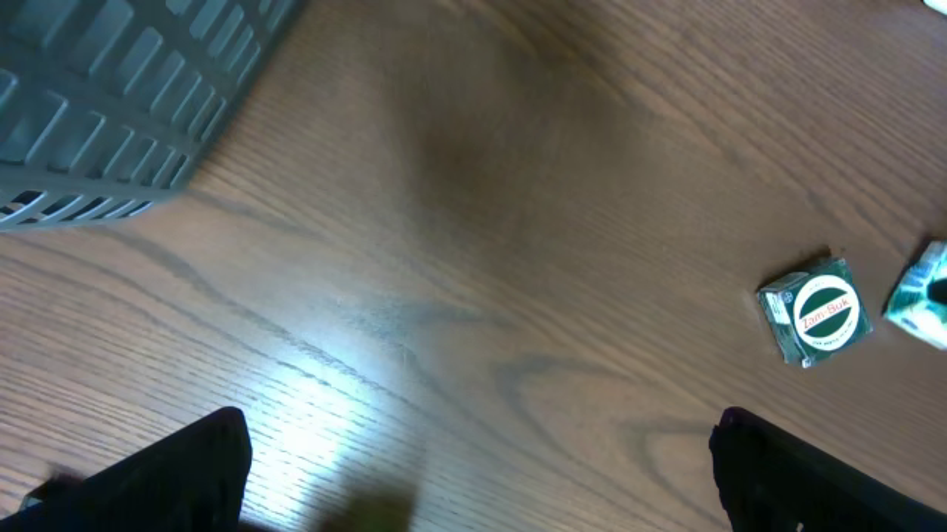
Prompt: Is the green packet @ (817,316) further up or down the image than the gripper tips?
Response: In the image, the green packet @ (817,316) appears further up.

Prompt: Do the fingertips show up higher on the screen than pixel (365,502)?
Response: Yes.

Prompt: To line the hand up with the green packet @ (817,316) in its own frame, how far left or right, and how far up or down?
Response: Shift 25.2 cm to the right and 11.6 cm down.

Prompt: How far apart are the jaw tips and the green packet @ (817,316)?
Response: The gap is 36.0 cm.

